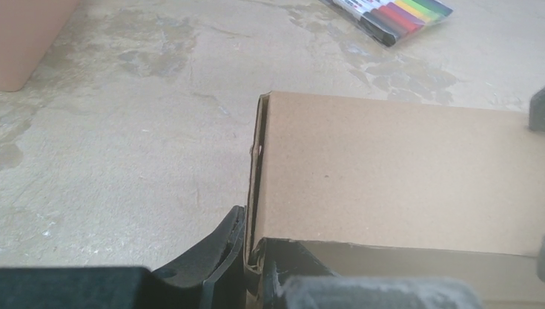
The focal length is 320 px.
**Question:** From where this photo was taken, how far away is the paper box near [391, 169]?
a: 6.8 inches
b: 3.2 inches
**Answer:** b

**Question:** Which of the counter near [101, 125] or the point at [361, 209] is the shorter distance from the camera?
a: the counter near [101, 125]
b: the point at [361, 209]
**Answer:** b

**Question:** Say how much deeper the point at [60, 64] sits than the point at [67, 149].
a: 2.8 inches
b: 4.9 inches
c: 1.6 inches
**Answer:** c

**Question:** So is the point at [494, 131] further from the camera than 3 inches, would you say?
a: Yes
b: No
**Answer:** a

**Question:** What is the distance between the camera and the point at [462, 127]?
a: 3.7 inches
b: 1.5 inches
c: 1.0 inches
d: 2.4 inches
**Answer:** a

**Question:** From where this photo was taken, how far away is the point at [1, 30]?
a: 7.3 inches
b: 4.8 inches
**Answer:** a

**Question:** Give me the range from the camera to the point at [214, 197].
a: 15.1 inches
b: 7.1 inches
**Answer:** b

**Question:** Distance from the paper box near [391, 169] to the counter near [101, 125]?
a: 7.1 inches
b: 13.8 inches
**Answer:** a

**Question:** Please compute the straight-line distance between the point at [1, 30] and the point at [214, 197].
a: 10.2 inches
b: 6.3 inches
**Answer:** b

